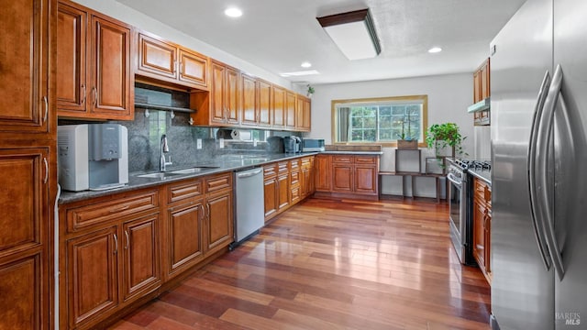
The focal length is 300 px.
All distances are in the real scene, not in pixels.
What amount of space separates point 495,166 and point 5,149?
2371 mm

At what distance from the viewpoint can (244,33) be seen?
3.38 meters

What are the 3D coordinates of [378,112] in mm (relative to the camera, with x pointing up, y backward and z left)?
(1079, -6148, -1736)

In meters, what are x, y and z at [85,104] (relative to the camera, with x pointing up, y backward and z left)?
(0.41, -2.03, 1.40)

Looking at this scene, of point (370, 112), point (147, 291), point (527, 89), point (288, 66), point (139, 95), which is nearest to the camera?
point (527, 89)

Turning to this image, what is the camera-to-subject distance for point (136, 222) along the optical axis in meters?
2.01

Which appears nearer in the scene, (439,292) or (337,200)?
(439,292)

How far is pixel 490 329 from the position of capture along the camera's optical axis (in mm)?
1814

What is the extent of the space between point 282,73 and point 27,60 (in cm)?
443

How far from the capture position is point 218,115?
136 inches

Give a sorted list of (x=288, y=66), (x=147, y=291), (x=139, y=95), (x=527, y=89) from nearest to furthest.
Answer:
1. (x=527, y=89)
2. (x=147, y=291)
3. (x=139, y=95)
4. (x=288, y=66)

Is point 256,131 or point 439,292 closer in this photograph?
point 439,292

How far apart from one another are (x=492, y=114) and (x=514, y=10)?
187cm

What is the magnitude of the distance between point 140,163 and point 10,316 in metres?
1.68

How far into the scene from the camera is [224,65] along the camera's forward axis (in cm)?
354

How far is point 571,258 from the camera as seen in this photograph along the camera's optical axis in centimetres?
94

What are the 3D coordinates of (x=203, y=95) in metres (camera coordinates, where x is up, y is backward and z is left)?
(0.77, -3.33, 1.00)

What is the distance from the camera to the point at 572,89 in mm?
917

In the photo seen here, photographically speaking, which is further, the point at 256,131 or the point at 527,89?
the point at 256,131

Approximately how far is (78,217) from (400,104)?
562cm

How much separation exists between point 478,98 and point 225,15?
12.6 ft

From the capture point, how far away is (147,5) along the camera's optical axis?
8.78ft

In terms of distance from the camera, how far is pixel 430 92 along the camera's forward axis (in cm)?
571
